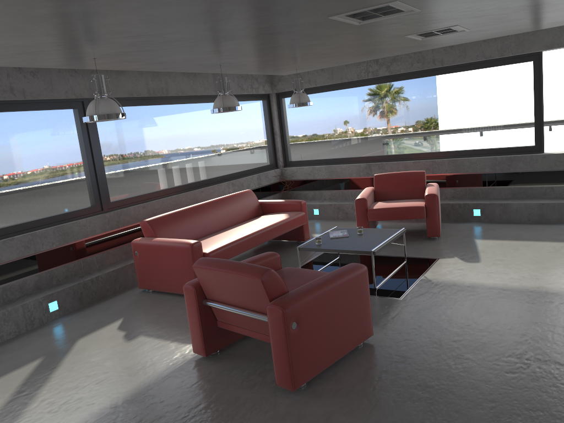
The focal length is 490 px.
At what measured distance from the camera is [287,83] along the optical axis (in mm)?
9408

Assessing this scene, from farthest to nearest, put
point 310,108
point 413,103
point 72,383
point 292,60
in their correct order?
point 310,108 > point 413,103 > point 292,60 > point 72,383

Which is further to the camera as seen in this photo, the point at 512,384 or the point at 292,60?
the point at 292,60

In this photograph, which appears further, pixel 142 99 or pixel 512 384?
pixel 142 99

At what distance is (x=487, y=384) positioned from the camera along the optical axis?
3.28 m

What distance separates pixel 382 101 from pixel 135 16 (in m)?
6.22

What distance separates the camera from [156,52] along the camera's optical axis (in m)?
4.50

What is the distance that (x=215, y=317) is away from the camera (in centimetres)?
411

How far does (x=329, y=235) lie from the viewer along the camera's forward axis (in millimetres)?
6120

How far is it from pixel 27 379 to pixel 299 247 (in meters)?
3.01

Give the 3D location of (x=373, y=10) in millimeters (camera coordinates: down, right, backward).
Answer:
(-1599, 728, -3879)

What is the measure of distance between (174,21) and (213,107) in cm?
259

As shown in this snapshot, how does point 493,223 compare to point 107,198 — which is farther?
point 493,223

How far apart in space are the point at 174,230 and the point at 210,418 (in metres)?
3.35

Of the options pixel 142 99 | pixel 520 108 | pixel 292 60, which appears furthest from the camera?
pixel 520 108

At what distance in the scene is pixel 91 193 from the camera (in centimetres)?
638

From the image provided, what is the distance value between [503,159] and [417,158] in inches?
55.4

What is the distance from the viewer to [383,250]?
21.9 ft

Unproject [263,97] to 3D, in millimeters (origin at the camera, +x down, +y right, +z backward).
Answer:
(-2222, -360, -9543)

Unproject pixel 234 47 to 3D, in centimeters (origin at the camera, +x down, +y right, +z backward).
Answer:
(-159, -46, -473)

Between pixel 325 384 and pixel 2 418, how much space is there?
2355 mm

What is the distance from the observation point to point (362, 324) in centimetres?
394

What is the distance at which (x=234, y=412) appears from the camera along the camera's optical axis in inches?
129
